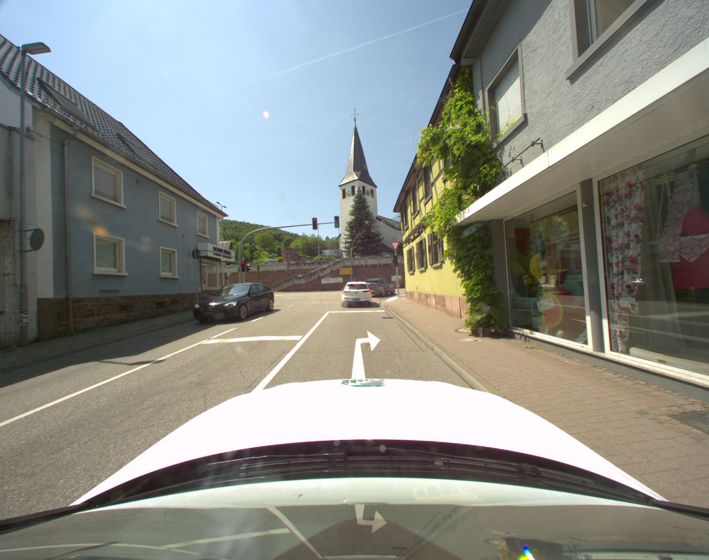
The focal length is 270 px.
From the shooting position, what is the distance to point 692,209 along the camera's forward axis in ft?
10.3

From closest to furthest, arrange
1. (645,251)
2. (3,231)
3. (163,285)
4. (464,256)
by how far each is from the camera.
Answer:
(645,251) → (464,256) → (3,231) → (163,285)

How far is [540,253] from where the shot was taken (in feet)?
19.7

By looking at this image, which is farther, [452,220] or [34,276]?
[34,276]

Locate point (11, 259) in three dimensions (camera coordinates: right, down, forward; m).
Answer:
(-9.33, -0.49, 7.11)

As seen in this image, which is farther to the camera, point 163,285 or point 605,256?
point 163,285

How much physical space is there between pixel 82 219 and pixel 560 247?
1394cm

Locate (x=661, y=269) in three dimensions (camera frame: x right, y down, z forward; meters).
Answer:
(4.11, -0.12, 3.61)

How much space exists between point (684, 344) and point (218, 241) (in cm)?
2128

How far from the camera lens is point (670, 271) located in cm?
338

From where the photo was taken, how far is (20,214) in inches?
282

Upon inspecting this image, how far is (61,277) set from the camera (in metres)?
8.22

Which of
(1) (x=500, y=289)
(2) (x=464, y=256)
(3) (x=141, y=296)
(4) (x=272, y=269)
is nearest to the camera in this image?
(1) (x=500, y=289)

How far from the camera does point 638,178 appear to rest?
3.27 meters

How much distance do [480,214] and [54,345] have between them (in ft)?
37.4

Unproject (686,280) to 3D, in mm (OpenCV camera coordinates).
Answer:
(3975, 24, 3220)

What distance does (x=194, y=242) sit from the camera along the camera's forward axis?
15730 millimetres

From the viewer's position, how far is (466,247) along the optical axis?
636 centimetres

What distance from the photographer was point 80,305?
28.7 feet

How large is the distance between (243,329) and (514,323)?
25.2 ft

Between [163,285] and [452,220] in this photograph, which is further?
[163,285]

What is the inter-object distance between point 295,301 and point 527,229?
56.1 ft

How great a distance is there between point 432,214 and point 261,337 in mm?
5439
